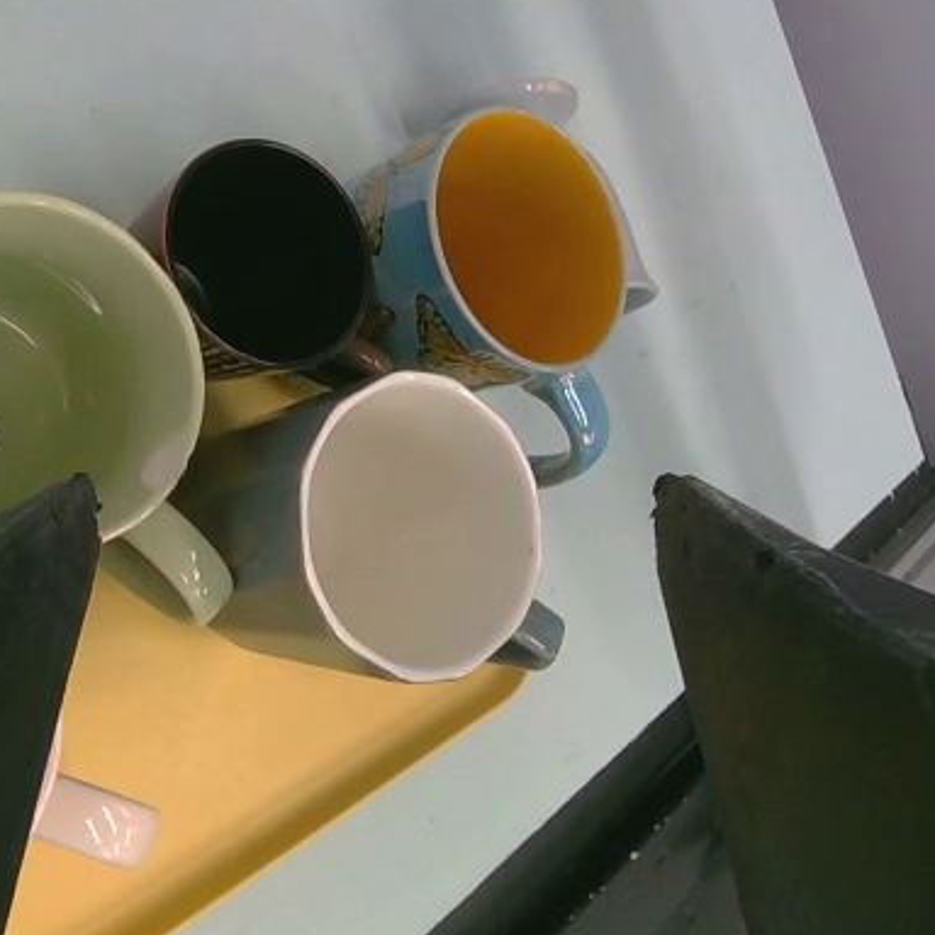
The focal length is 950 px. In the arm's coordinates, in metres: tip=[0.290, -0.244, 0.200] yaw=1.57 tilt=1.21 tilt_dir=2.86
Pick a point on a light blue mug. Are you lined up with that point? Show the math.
Light blue mug: pixel (432, 329)
Spot straight below the gripper: (131, 536)
Error right in the image: about 0.085 m
Error up in the image: about 0.063 m
Image right, in the arm's axes = (cos(yaw), sin(yaw)) = (cos(1.57), sin(1.57)) = (0.001, 1.000)
Image up, in the arm's axes = (-sin(yaw), cos(yaw)) = (-1.000, 0.001)
Move = error right * image right + error up * image up = 0.085 * (0.001, 1.000) + 0.063 * (-1.000, 0.001) = (-0.063, 0.085) m
New position = tip + move = (0.290, -0.244) + (-0.063, 0.085) = (0.227, -0.159) m
Distance to move = sqrt((-0.063)^2 + 0.085^2) = 0.106 m
Lined up (within 0.02 m)? 0.106 >= 0.02, so no
